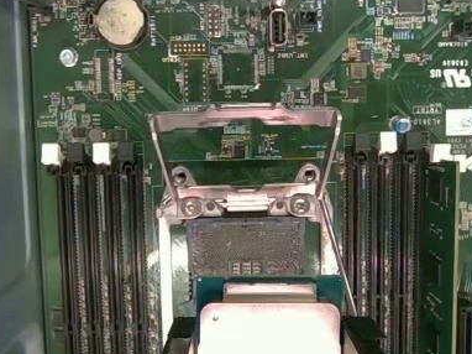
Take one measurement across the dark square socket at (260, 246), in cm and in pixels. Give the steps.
True size: about 5.0 cm
Edge pixels: (188, 246), (303, 246)
Size in the image = 303 - 188 = 115 px
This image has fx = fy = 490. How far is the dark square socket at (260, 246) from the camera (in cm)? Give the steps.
Distance from the camera = focal length * true size / size in the image = 490 * 5.0 / 115 = 21.3 cm
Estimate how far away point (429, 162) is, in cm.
20.5
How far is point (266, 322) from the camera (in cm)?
14.8
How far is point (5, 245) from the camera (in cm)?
19.2
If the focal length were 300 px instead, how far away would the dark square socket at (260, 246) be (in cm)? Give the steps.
Distance from the camera = focal length * true size / size in the image = 300 * 5.0 / 115 = 13.0 cm
